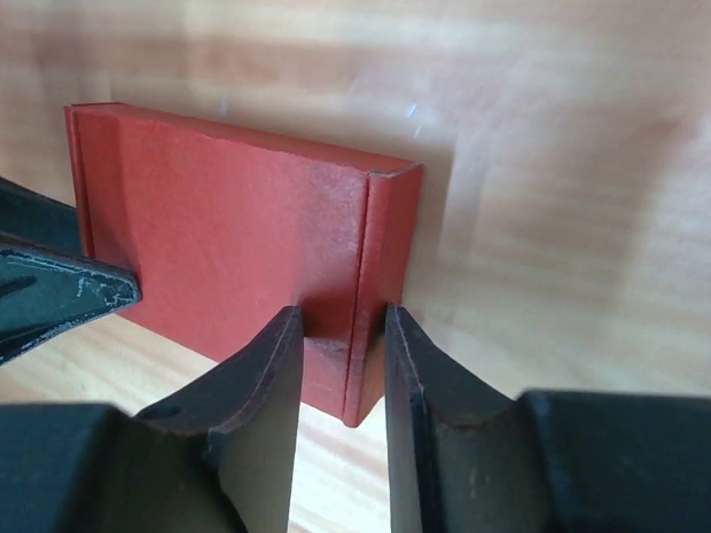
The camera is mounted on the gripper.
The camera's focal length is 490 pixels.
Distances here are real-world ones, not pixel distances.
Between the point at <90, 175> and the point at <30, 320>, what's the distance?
approx. 0.055 m
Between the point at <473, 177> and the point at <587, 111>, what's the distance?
approx. 0.031 m
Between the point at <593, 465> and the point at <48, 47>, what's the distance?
approx. 0.245 m
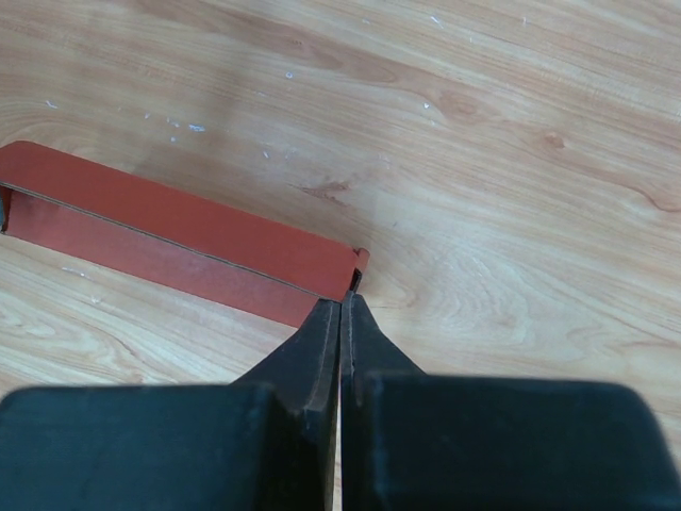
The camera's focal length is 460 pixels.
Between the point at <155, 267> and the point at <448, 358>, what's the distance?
approx. 0.148 m
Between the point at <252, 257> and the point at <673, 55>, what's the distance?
approx. 0.216 m
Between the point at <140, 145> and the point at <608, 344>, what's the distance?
approx. 0.256 m
